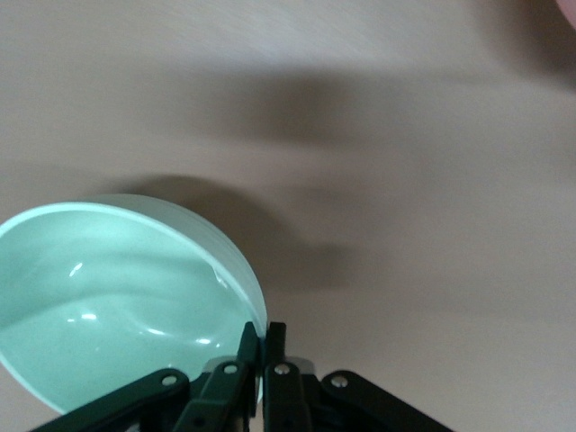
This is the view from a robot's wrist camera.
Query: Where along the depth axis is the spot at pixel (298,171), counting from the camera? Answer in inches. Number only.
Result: 7
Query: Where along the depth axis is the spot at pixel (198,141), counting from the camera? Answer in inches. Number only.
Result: 7
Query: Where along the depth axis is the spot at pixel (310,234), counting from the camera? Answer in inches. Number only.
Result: 8
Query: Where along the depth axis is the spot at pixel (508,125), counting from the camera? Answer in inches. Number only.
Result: 7
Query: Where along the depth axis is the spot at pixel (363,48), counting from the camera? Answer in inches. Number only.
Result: 6
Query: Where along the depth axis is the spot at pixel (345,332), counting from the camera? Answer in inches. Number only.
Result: 9
